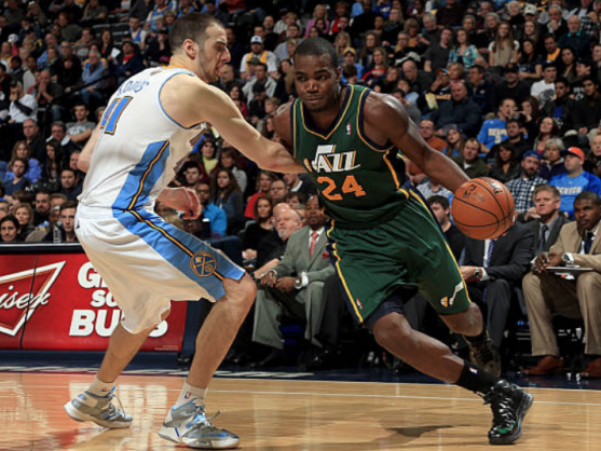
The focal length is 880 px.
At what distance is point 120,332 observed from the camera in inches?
164

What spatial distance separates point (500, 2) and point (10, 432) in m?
11.4

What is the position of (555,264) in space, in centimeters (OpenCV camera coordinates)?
(202, 31, 701)

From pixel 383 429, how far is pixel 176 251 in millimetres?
1339

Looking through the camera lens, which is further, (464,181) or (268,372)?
(268,372)

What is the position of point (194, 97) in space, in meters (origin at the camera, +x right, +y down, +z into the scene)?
(-0.46, -0.55, 3.79)

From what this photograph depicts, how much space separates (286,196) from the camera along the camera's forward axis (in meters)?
9.77

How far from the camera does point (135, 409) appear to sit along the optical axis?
16.4ft

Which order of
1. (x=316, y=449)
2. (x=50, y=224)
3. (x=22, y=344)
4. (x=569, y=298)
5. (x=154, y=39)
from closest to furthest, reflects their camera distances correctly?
(x=316, y=449), (x=569, y=298), (x=22, y=344), (x=50, y=224), (x=154, y=39)

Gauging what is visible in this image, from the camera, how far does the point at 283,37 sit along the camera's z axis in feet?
49.0

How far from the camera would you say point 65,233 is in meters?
9.63

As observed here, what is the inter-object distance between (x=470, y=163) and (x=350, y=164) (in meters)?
6.00

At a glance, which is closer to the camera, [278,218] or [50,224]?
[278,218]

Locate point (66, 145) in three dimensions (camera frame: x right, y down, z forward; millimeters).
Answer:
(-3638, -1249, 13693)

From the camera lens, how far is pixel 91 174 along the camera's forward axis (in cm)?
398

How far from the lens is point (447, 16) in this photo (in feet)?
44.6

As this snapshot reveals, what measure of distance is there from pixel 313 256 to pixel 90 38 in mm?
10980

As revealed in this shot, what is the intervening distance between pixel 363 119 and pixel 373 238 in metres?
0.56

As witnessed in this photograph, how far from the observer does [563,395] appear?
5692 mm

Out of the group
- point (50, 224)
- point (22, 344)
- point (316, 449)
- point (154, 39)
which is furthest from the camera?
point (154, 39)

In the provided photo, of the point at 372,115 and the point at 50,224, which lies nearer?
the point at 372,115

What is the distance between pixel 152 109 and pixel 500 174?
643 cm

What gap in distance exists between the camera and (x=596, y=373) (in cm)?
672
